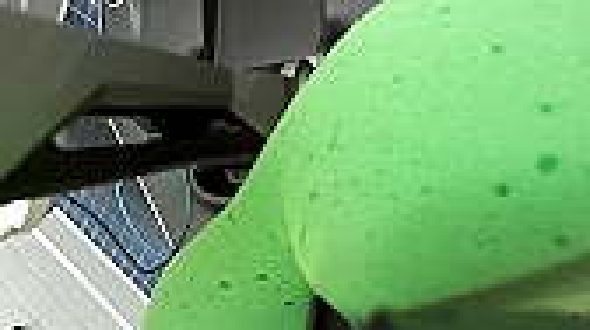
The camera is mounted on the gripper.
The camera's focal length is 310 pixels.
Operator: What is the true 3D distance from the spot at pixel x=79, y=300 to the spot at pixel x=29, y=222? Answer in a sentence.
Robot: The estimated distance from the spot at pixel x=29, y=222 to the spot at pixel x=79, y=300 is 23.9 inches.
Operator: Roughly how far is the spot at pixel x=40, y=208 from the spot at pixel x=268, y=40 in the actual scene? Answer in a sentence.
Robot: From the spot at pixel x=40, y=208 to the spot at pixel x=268, y=40 it is 17.9 inches.
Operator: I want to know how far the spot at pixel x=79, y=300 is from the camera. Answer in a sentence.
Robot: The spot at pixel x=79, y=300 lies at roughly 37.6 inches from the camera.
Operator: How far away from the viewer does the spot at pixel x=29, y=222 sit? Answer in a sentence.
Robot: Along the camera's viewing axis, the spot at pixel x=29, y=222 is 19.5 inches out.
